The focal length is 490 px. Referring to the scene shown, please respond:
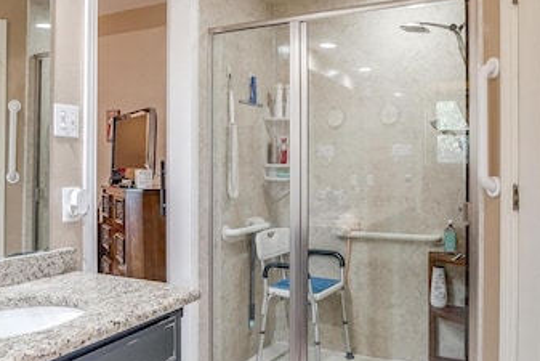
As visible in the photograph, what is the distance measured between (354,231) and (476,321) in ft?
2.92

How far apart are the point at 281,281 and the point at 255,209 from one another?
0.44 m

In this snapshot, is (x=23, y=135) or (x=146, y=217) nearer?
(x=23, y=135)

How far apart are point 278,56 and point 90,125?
1.22m

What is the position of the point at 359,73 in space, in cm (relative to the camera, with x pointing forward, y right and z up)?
(281, 51, 61)

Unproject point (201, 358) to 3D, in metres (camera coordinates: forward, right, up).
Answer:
(2.71, -0.38, -0.98)

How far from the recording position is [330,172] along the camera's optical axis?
2.80m

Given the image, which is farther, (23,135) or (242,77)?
(242,77)

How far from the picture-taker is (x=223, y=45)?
9.07 ft

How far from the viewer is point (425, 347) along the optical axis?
114 inches

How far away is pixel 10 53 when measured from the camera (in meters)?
1.56

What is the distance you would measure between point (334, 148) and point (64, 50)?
61.0 inches

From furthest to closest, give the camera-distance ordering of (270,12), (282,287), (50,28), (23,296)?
(270,12), (282,287), (50,28), (23,296)

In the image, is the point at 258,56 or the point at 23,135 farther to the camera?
the point at 258,56

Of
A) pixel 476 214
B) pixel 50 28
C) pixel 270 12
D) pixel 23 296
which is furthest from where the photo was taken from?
pixel 270 12

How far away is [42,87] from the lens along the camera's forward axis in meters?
1.66

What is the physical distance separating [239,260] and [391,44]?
4.90 ft

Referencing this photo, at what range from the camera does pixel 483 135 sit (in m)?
2.02

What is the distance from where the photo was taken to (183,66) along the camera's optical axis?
262 cm

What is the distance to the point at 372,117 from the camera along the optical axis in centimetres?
280

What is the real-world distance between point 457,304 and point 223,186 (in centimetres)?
141

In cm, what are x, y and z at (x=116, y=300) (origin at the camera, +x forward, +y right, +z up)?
(133, -42, -33)

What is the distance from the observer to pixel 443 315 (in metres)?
2.68
